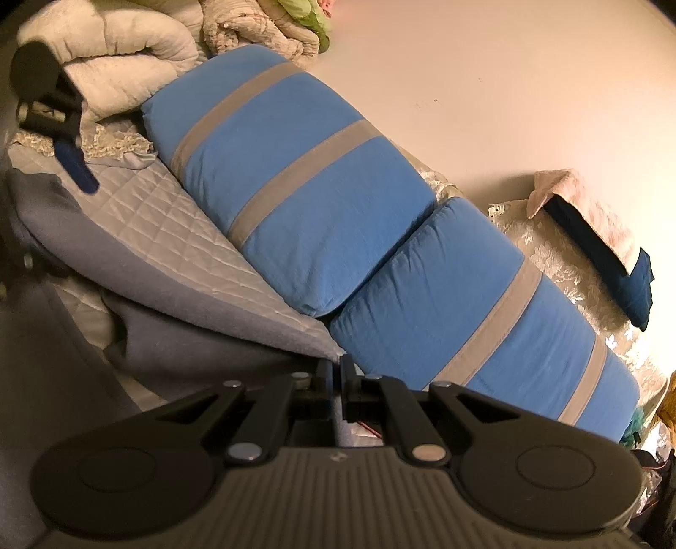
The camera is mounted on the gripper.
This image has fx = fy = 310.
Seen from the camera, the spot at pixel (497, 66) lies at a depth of 68.7 centimeters.
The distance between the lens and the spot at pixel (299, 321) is 44.8 centimeters.
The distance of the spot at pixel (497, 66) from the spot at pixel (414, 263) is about 78.0 centimeters.
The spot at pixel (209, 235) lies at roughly 47.7 centimeters from the camera.
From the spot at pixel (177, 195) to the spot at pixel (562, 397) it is 75.0 centimeters.
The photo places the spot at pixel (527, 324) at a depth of 42.1 centimeters.
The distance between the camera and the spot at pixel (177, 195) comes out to 49.8 centimeters.
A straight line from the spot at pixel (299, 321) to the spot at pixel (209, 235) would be 20.5 centimeters long.
